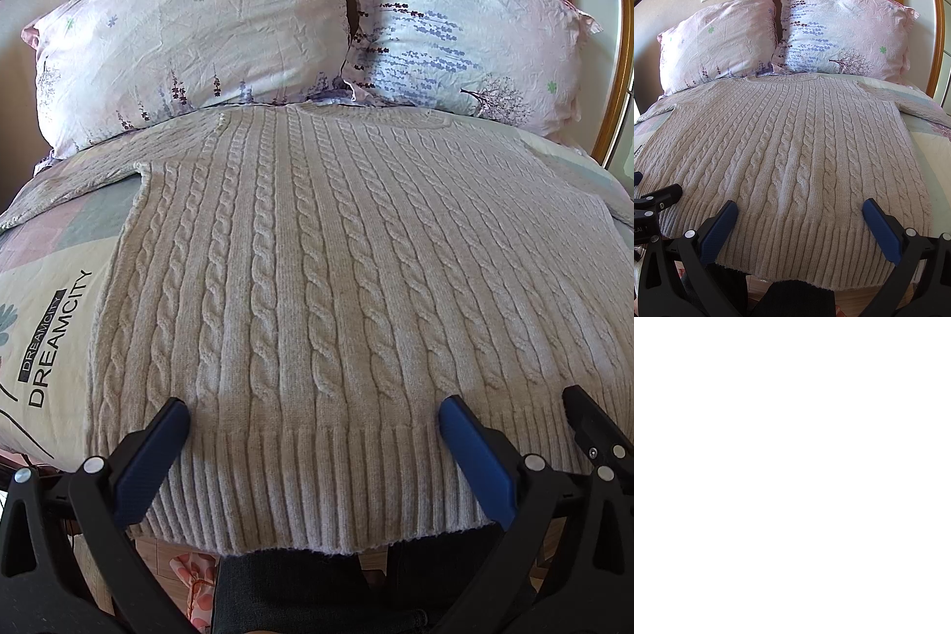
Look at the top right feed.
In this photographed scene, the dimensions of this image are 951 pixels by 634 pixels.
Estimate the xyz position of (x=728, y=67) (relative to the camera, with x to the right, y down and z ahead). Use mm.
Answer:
(-207, -290, 386)

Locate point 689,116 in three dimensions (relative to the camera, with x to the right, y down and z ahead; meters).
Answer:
(-0.191, -0.076, 0.223)

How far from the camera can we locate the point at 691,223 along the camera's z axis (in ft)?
0.315

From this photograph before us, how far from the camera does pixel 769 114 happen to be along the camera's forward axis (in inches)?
8.23

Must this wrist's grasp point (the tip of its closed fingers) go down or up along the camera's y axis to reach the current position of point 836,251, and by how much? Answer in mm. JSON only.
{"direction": "down", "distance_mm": 25}

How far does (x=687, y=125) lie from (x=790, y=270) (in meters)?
0.248

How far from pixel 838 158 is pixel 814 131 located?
4.9cm

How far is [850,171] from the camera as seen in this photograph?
12.8 centimetres

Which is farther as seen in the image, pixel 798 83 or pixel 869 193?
pixel 798 83

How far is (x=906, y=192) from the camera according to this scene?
0.105m

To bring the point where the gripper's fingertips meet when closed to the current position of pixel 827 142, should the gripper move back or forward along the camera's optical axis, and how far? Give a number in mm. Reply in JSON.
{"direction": "forward", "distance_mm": 31}

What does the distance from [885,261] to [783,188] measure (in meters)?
0.099

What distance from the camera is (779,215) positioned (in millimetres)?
104

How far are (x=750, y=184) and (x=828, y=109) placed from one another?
0.524ft

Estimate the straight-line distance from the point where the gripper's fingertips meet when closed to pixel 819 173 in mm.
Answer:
29

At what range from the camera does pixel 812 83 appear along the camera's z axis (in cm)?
31.7

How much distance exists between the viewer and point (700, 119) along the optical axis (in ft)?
0.704

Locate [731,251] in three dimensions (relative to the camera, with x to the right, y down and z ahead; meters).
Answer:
(-0.044, 0.065, 0.085)

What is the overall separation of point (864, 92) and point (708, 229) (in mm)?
341

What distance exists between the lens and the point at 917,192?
0.102 metres

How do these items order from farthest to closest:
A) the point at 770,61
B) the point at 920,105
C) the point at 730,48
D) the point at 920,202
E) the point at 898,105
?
the point at 770,61, the point at 730,48, the point at 920,105, the point at 898,105, the point at 920,202

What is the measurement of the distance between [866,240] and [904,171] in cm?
8.5

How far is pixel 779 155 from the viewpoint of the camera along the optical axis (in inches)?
5.83

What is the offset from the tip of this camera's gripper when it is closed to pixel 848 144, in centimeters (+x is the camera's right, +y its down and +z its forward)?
(5.3, -5.2, 2.6)

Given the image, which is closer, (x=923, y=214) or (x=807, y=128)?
(x=923, y=214)

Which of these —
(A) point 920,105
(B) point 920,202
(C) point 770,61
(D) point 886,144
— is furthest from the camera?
(C) point 770,61
